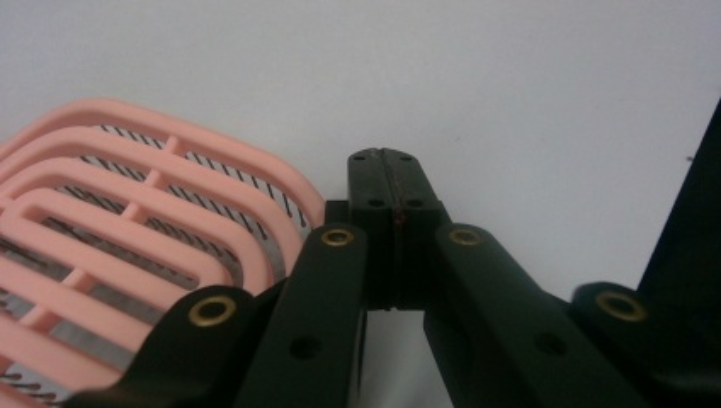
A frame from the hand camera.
- Which object has the greater depth, the point at (378,379) or the point at (630,107)?
- The point at (630,107)
- Compute the norm of the vector from the point at (206,79) to the point at (630,107). Round it.
- Around 0.17 m
- How far back from the lens is the point at (558,160)? Round it.
- Around 0.13 m
